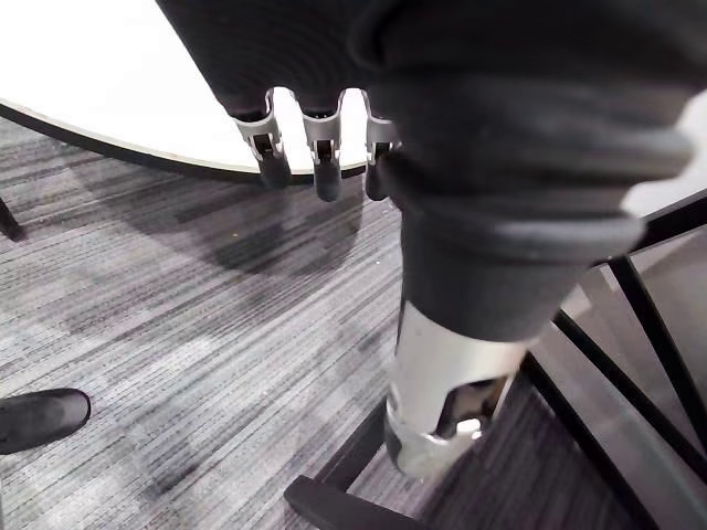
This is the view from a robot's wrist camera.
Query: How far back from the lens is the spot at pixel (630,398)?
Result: 70.3 centimeters
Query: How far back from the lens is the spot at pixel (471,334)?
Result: 7.4 centimeters
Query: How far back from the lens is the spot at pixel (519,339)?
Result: 7.5 centimeters
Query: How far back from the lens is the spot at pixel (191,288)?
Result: 58.1 centimeters
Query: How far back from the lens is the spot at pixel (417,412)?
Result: 9.2 centimeters
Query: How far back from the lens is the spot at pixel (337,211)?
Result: 80.0 centimeters
